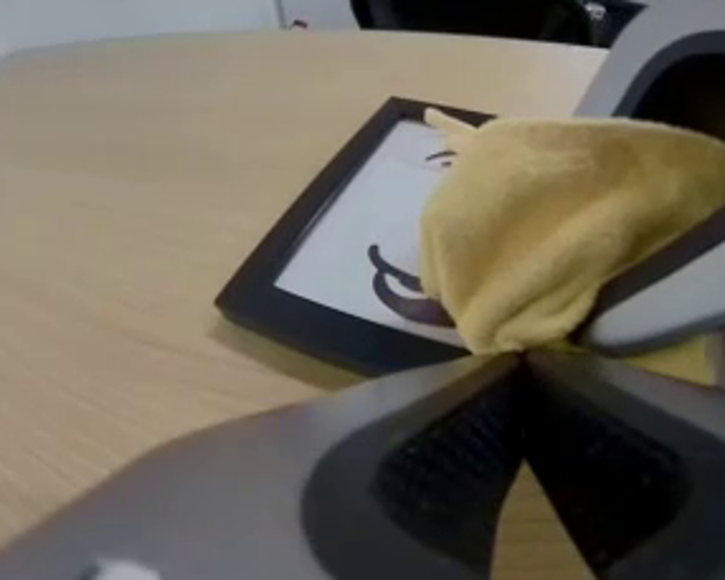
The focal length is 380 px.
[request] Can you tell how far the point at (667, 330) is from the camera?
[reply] 8.9 cm
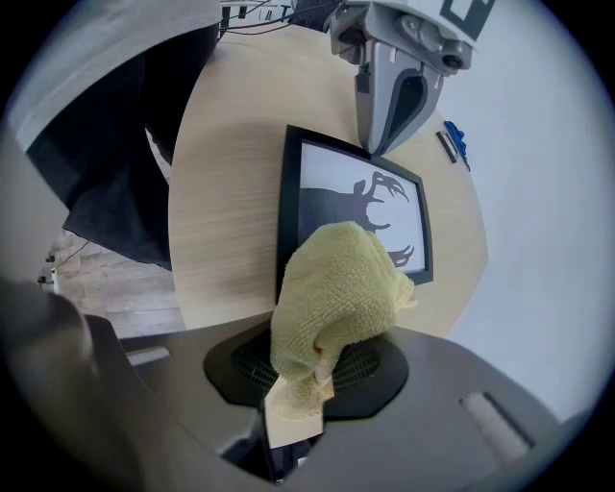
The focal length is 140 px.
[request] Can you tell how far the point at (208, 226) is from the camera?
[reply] 9.1 cm
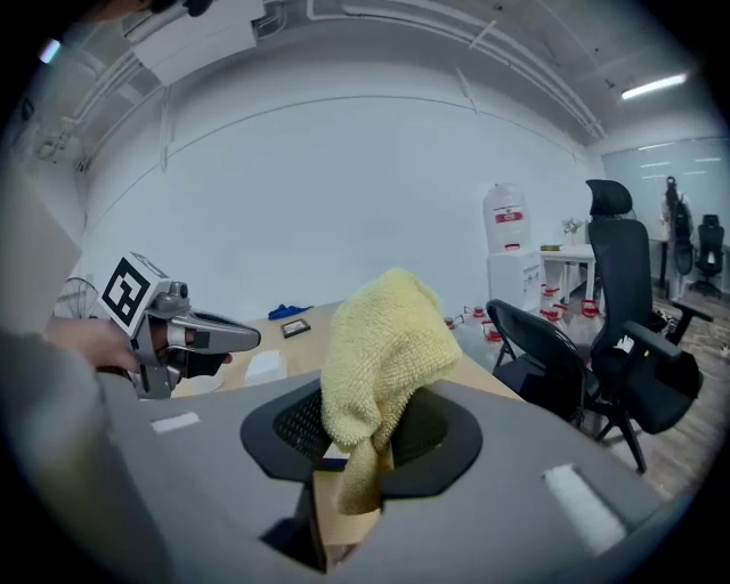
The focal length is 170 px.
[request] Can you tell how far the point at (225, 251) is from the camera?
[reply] 88.1 cm
